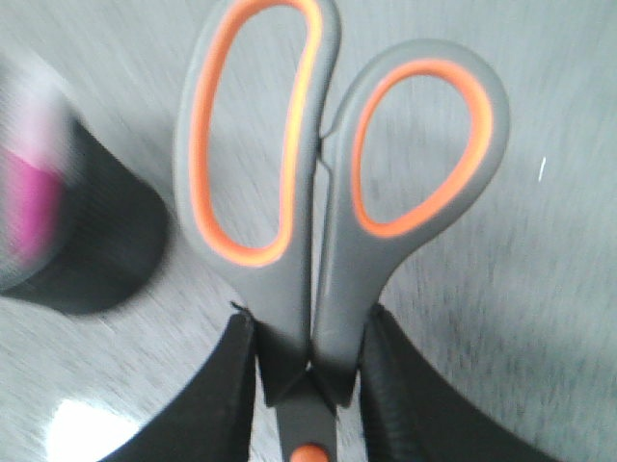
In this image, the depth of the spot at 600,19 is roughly 301 mm.
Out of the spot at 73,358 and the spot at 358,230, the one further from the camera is the spot at 73,358.
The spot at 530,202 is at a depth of 265 mm.
